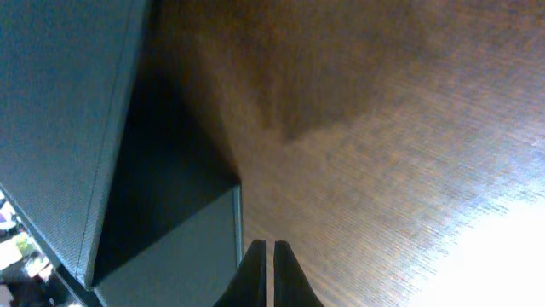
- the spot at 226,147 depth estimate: 150 millimetres
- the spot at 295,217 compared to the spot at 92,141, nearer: The spot at 92,141
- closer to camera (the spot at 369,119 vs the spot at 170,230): The spot at 369,119
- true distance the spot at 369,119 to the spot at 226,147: 80 millimetres
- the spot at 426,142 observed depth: 87 millimetres
